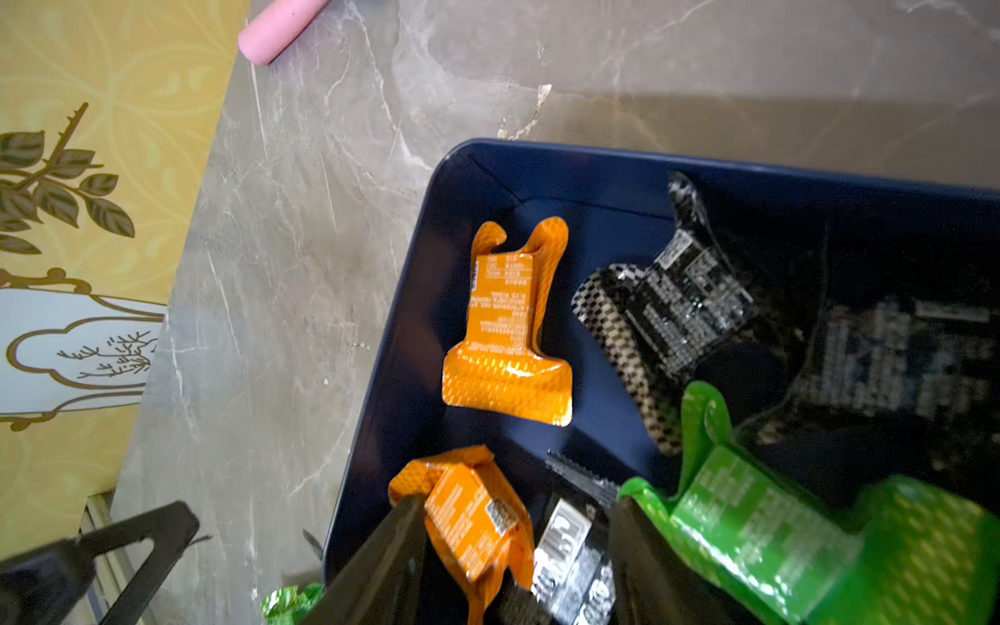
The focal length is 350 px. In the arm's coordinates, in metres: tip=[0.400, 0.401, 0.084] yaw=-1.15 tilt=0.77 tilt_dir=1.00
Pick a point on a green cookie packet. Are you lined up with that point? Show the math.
Green cookie packet: pixel (901, 563)
Spot straight below the gripper: (578, 466)
Offset right in the image ≈ 0.092 m
Offset up in the image ≈ -0.010 m
Image right, in the arm's axes = (cos(yaw), sin(yaw)) = (cos(-1.15), sin(-1.15)) = (0.408, -0.913)
Image up, in the arm's axes = (-sin(yaw), cos(yaw)) = (0.913, 0.408)
Move = offset right × image right + offset up × image up = 0.092 × (0.408, -0.913) + (-0.010) × (0.913, 0.408) = (0.028, -0.088) m
New position = tip + move = (0.400, 0.401) + (0.028, -0.088) = (0.428, 0.313) m
Length of the move = √(0.028² + (-0.088)²) = 0.092 m
Lined up (within 0.02 m)? 0.092 ≥ 0.02, so no
